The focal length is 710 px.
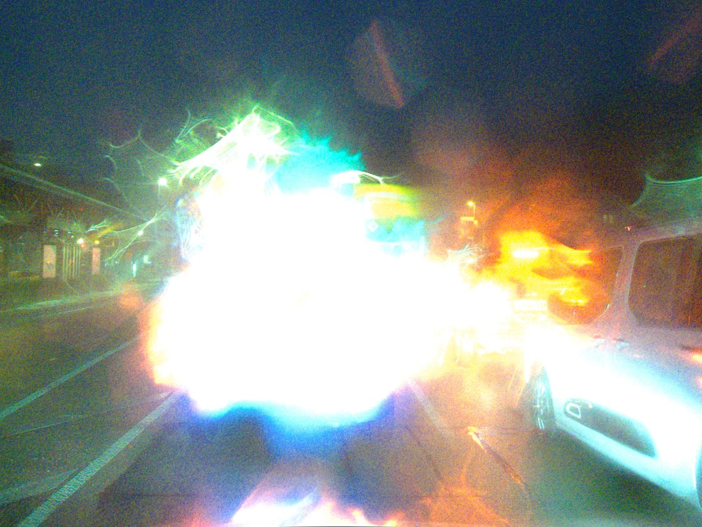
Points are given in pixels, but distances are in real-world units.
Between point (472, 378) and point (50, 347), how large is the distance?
748 centimetres

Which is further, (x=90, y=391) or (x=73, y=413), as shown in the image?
(x=90, y=391)

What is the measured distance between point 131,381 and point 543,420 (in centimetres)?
528

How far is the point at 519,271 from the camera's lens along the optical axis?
9.99 meters

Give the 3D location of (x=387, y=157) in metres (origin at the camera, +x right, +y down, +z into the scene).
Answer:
(2.54, -7.09, 49.70)

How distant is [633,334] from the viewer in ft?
15.0

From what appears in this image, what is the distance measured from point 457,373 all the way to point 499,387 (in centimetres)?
107

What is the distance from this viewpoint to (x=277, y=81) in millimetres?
5464

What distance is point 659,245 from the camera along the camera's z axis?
446 centimetres

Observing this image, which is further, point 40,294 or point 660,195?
point 40,294

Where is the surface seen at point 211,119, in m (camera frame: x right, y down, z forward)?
(-4.57, -4.51, 23.12)

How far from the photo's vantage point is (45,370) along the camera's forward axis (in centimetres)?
983

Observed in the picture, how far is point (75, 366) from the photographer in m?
9.98

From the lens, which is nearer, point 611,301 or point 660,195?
point 660,195

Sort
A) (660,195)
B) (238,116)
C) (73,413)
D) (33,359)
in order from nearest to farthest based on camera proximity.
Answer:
(660,195), (73,413), (33,359), (238,116)

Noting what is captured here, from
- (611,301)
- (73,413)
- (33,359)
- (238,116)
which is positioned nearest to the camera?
(611,301)

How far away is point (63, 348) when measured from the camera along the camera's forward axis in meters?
12.1

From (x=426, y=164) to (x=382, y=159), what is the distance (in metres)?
3.09

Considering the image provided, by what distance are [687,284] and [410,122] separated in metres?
46.2

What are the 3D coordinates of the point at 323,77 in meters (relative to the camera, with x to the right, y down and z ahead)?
(-0.21, -1.37, 5.43)

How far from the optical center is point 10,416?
6902 millimetres

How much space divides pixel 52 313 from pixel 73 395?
1264cm

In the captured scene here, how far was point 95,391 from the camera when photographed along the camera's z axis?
26.6ft
